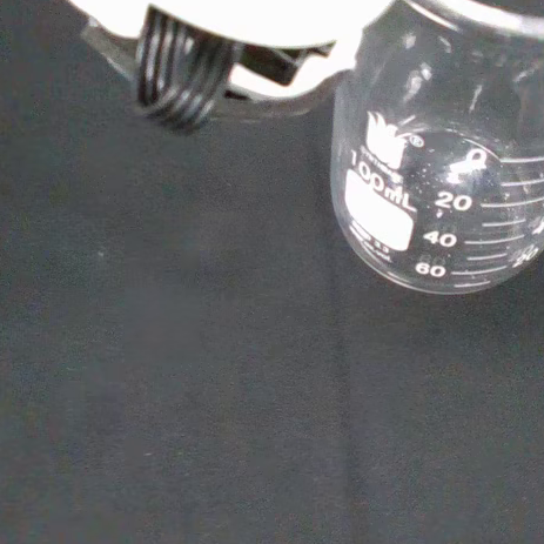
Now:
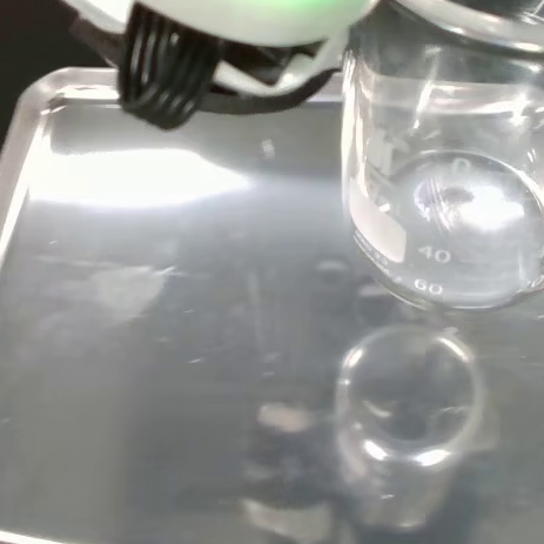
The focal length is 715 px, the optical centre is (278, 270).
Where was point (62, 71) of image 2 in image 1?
out of view
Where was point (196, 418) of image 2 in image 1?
out of view
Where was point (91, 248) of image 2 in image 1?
out of view
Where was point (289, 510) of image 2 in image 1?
out of view
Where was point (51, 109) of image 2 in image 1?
out of view
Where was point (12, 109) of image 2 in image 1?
out of view
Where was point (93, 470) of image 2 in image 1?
out of view
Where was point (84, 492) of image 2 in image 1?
out of view
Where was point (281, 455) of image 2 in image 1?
out of view
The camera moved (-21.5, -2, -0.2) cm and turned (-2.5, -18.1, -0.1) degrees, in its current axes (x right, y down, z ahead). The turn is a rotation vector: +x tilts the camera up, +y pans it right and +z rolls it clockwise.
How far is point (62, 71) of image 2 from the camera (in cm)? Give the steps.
In image 1: out of view, so can't triangulate
Depth by eye: about 37.2 cm
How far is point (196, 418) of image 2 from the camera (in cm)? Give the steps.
In image 1: out of view, so can't triangulate
Depth by eye: about 28.0 cm
